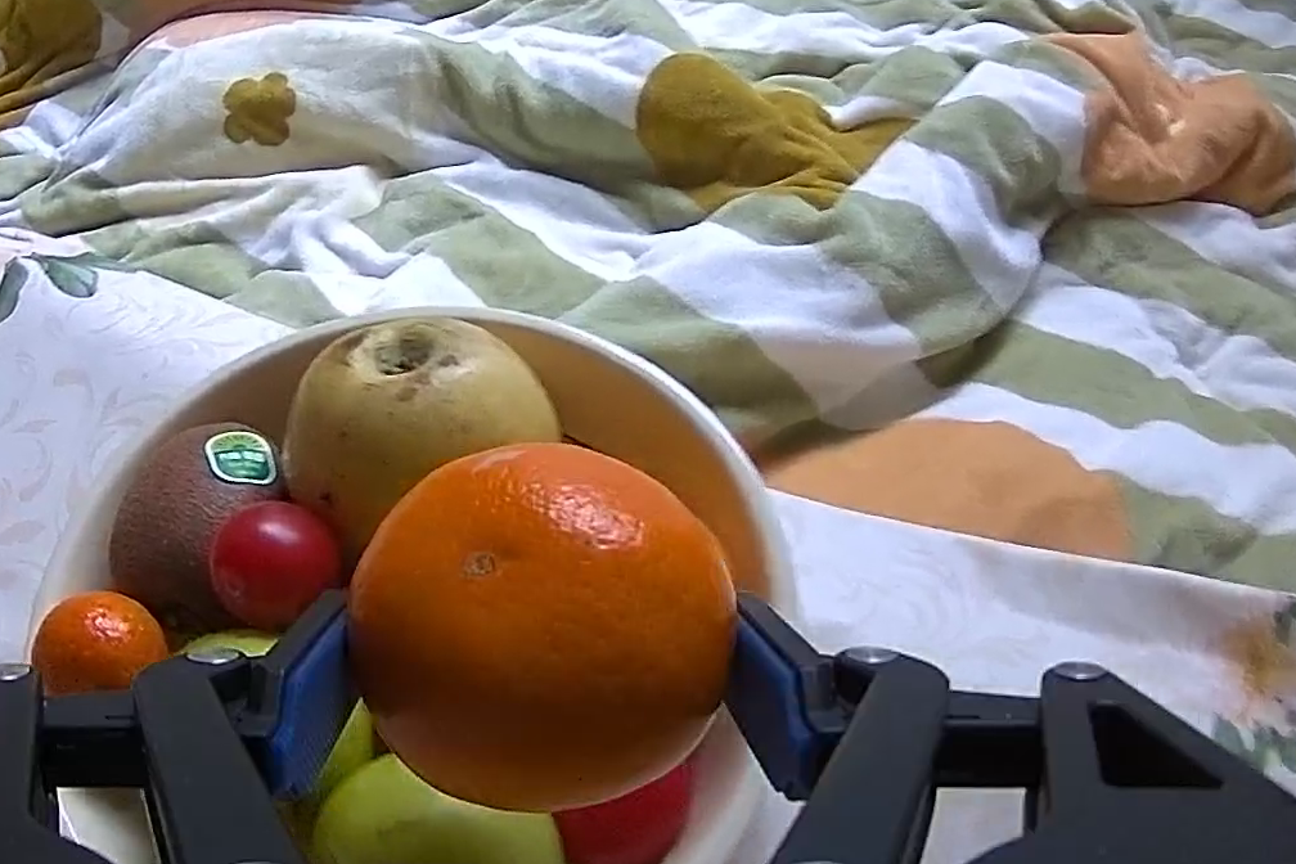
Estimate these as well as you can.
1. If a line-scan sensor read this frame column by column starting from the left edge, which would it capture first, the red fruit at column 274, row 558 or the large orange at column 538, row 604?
the red fruit
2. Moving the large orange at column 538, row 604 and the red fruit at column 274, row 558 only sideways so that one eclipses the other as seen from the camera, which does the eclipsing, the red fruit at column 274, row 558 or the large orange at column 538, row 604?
the large orange
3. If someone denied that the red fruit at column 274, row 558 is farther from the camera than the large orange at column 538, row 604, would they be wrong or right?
wrong
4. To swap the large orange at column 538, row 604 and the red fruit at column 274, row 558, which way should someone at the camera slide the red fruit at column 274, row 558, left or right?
right
